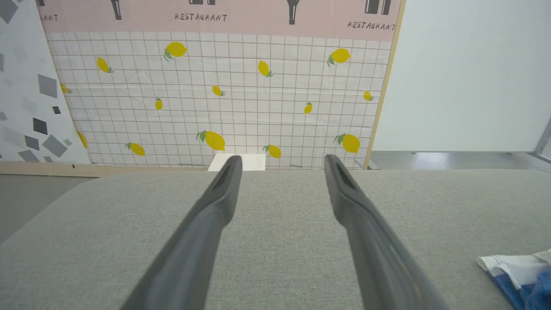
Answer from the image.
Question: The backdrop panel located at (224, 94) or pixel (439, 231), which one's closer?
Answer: Closer: pixel (439, 231)

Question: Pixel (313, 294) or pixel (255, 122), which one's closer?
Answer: Closer: pixel (313, 294)

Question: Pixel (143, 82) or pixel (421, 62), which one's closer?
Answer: Closer: pixel (143, 82)

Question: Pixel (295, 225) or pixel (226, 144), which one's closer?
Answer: Closer: pixel (295, 225)

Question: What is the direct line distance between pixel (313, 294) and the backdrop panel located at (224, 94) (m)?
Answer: Roughly 0.728 m.

